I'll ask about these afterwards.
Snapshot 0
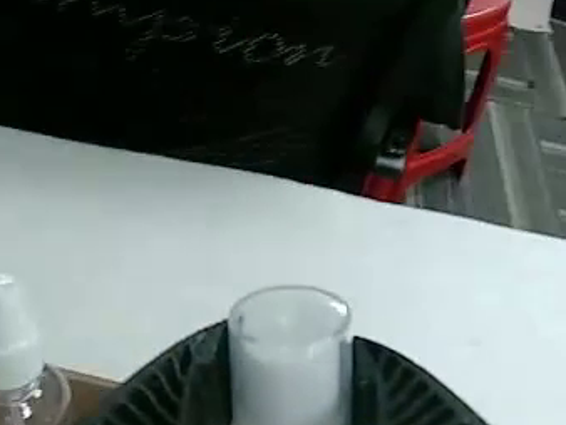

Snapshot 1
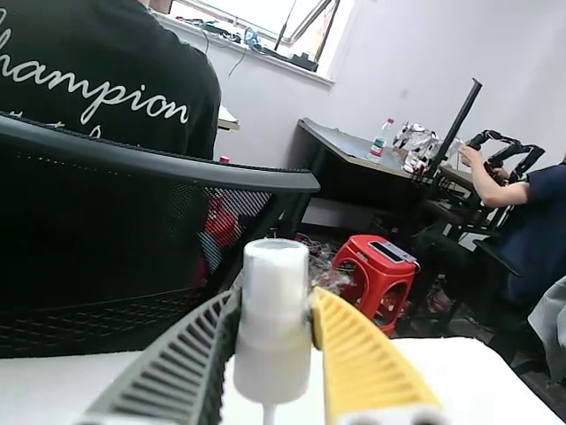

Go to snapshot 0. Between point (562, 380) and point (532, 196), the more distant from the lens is point (532, 196).
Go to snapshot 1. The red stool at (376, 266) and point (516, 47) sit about 181 cm from each other.
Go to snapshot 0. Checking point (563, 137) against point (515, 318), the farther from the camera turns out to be point (563, 137).
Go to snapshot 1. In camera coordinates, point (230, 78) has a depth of 189 cm.
